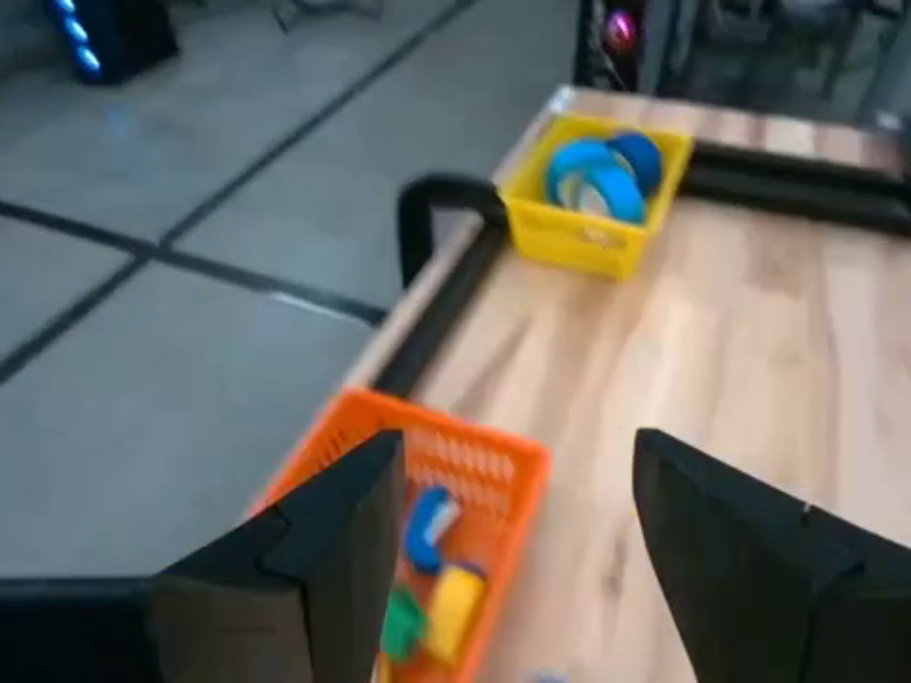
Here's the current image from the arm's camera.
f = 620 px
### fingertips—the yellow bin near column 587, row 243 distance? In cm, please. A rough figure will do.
Looks like 36 centimetres.

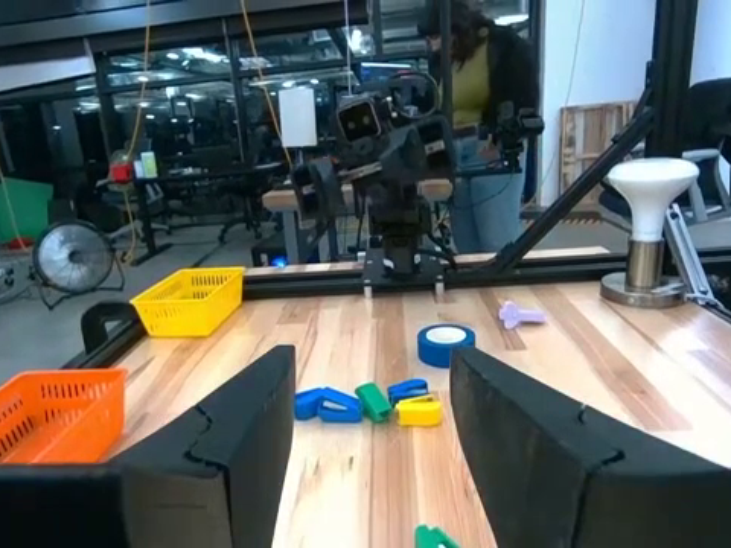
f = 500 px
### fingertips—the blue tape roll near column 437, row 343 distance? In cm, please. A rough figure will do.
Looks like 43 centimetres.

